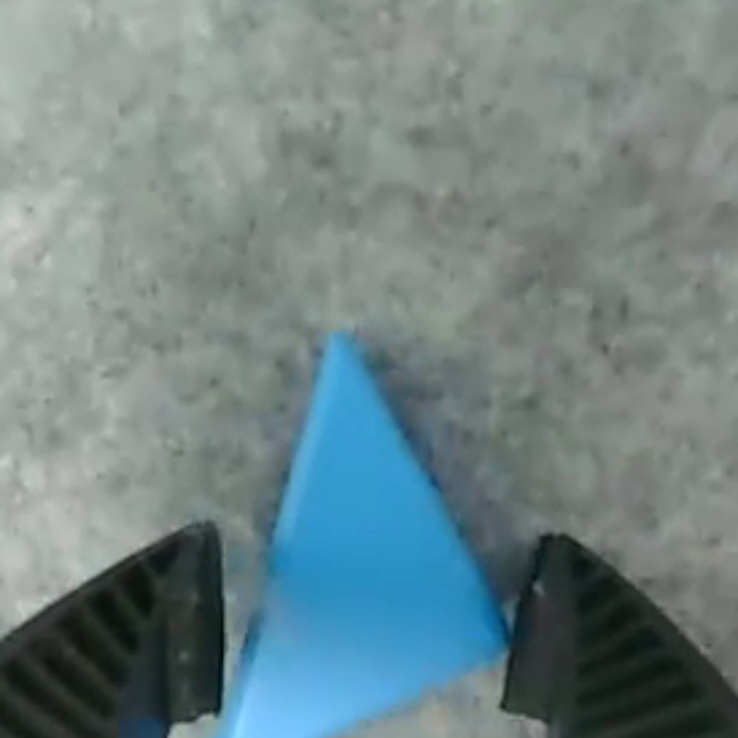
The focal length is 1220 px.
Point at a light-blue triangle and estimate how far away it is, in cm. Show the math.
Pixel: (362, 569)
Edge pixels: (270, 561), (506, 625)
Apparent size = √((506 - 270)² + (625 - 561)²) = 245 px
Physical size ≈ 2.3 cm
Distance from the camera = focal length · physical size / apparent size = 1220 · 2.3 / 245 = 11.5 cm
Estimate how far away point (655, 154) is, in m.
0.11
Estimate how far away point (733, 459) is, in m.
0.12
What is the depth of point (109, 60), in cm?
11.9
